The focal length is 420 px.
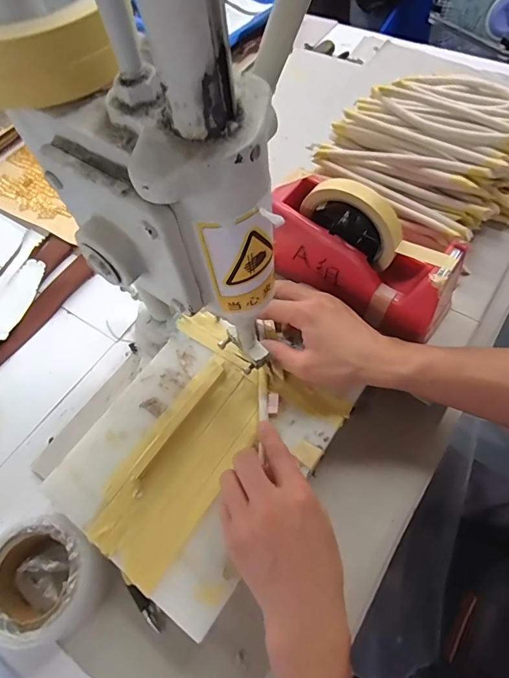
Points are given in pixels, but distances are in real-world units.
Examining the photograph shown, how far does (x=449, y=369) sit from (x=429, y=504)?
0.962 ft

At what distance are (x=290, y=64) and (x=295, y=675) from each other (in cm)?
77.0

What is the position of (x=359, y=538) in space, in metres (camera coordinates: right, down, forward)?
(0.101, 0.192, 0.400)

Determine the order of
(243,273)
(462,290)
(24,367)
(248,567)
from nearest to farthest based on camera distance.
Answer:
1. (243,273)
2. (248,567)
3. (462,290)
4. (24,367)

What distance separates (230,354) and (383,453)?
0.631 feet

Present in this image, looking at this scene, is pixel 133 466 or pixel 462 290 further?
pixel 462 290

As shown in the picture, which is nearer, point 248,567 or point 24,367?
point 248,567

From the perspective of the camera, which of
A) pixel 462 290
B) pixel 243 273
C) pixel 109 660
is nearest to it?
pixel 243 273

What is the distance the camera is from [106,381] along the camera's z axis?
0.50 meters

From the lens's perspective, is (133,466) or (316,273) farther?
(316,273)

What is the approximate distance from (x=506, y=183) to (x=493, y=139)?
66mm

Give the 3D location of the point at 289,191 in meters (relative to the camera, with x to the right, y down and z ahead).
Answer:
(0.035, -0.148, 0.417)

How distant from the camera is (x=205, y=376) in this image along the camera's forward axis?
424mm

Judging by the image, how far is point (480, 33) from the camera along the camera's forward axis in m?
1.31

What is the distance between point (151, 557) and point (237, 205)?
29.9 cm

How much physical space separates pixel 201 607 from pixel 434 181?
458 millimetres

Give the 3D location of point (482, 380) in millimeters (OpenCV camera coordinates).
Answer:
(196, 36, 358)

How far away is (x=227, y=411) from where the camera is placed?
0.41 meters

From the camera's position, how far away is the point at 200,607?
33.3cm

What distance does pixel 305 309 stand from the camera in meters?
0.38

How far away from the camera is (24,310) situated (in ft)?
1.81

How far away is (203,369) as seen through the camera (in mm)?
434

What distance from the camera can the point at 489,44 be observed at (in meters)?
1.30
